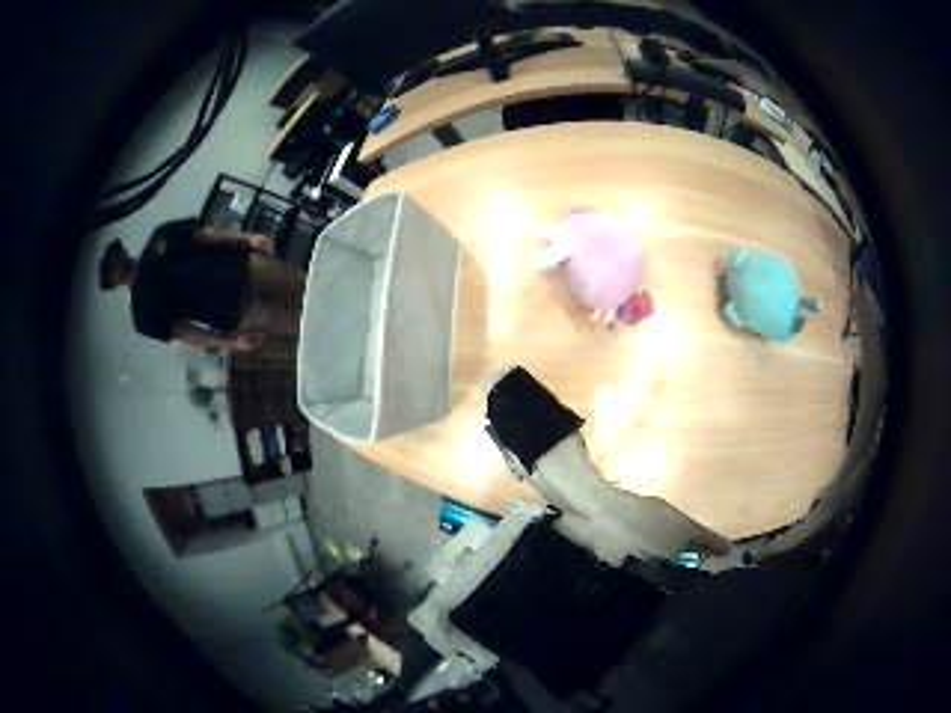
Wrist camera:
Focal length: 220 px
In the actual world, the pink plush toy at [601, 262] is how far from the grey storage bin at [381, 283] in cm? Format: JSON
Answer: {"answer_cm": 42.9}
